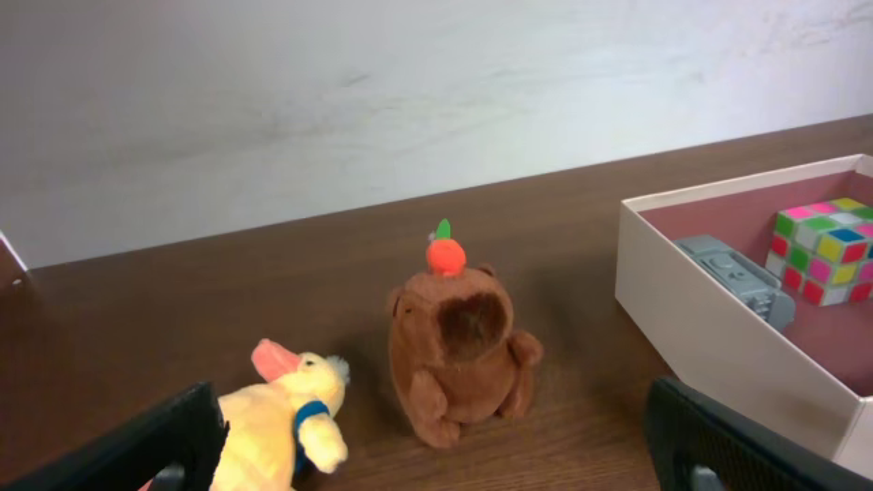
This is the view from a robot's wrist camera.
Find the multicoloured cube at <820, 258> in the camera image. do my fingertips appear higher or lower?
In the camera image, the fingertips appear lower than the multicoloured cube at <820, 258>.

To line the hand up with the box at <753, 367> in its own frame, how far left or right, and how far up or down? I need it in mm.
The gripper should go 158 millimeters right and 77 millimeters down.

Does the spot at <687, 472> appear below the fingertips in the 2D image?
Yes.

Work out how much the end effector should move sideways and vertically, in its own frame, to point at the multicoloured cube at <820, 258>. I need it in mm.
Move 277 millimeters right and 74 millimeters down.

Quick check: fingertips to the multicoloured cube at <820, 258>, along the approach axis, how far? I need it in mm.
Something like 211 millimeters.

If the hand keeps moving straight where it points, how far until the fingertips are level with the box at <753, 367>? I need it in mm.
The box at <753, 367>: 99 millimeters.

